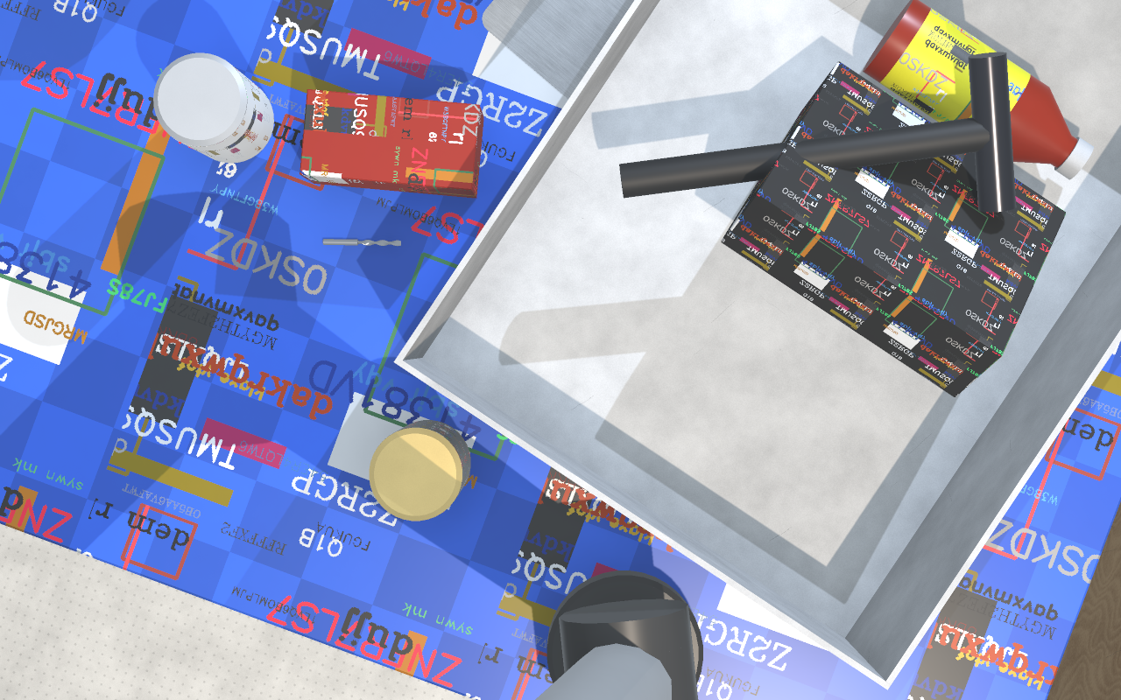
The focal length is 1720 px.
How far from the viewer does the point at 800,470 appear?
1.324 meters

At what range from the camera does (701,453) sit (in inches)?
52.13

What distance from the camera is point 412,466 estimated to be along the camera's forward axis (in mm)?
1205

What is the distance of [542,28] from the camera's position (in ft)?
4.346

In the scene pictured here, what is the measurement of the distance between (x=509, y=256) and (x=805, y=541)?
1.039 ft

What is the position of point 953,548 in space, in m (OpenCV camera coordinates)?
(0.276, 0.139, 1.204)

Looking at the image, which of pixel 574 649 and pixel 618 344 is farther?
pixel 618 344

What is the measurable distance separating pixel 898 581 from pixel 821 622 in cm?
7.7

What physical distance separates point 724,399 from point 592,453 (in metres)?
0.110

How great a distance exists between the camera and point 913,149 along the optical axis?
121.1 centimetres

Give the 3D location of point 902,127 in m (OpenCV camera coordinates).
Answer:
(0.243, -0.158, 1.218)

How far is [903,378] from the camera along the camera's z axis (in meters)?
1.324

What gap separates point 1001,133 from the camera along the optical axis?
1207 mm

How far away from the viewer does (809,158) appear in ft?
3.977

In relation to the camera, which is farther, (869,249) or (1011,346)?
(1011,346)

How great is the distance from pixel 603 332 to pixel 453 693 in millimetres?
864
